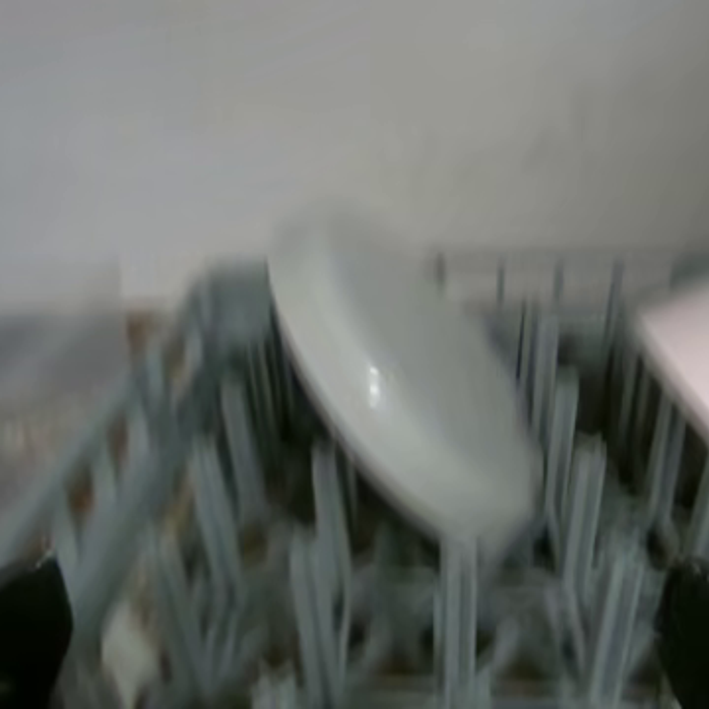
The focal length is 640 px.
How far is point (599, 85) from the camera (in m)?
0.523
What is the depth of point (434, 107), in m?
0.535
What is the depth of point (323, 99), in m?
0.537
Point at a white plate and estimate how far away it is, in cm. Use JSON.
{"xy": [402, 373], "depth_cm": 25.1}
